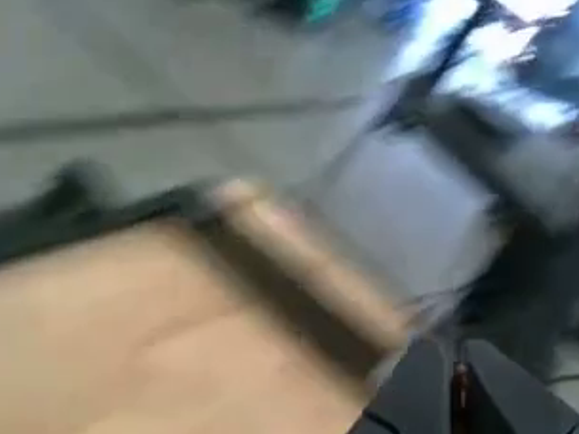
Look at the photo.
Tell me the distance between the camera and point (320, 162).
Answer:
about 3172 millimeters
Depth reading at point (414, 86)?
Answer:
about 1120 millimeters
Give the depth of point (480, 147) relative to the camera.
Answer:
about 1018 millimeters
What's the range from the camera to point (48, 303)?
Answer:
about 534 millimeters
Find out if point (364, 356) is farther than 1000 millimeters from the camera
Answer:
no
What's the z-distance of point (576, 18) from the camera?
Answer:
about 837 millimeters
How far into the scene is point (357, 332), counting from the camera?
Answer:
about 670 millimeters
